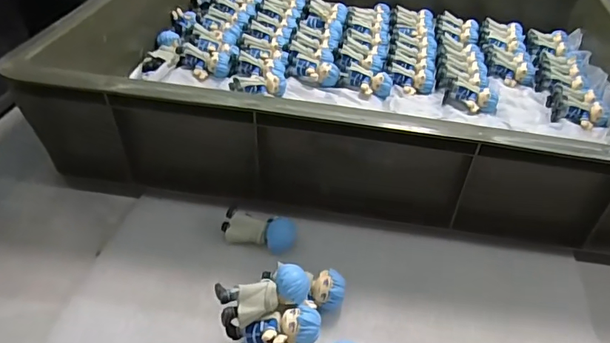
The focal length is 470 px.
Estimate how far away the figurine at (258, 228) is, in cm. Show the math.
Opposite edges: (222, 222), (295, 241)
Actual span ~ 6.6 cm
Apparent span = sqrt((295 - 222)**2 + (241 - 222)**2) = 75 px
Distance from the camera = focal length * actual span / apparent span = 470 * 6.6 / 75 = 41.4 cm
